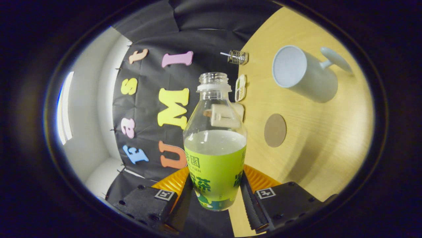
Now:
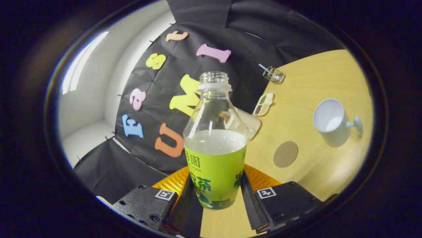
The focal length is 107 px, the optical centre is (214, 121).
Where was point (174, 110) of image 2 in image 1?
[164, 125]
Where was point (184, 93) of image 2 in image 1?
[166, 106]
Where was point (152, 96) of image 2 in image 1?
[140, 120]
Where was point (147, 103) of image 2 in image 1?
[138, 129]
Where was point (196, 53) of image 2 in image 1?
[162, 65]
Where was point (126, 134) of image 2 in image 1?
[133, 162]
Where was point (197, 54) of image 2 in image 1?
[163, 65]
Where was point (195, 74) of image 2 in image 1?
[169, 85]
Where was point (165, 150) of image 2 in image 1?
[172, 165]
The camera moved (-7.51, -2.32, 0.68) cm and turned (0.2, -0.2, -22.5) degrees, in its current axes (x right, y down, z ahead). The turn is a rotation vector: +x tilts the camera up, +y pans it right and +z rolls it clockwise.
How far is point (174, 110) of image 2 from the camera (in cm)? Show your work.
Same point in image 1: (164, 125)
Lens distortion: small
Corrected for the turn = (164, 125) rotated by (-0.2, 0.2, 22.5) degrees = (167, 106)
Disparity in x = 167 - 174 = -7 px, too small to triangulate
Estimated depth: about 83.3 cm
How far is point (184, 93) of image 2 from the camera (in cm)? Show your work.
Same point in image 1: (166, 106)
Lens distortion: too large to triangulate
Estimated depth: about 79.1 cm
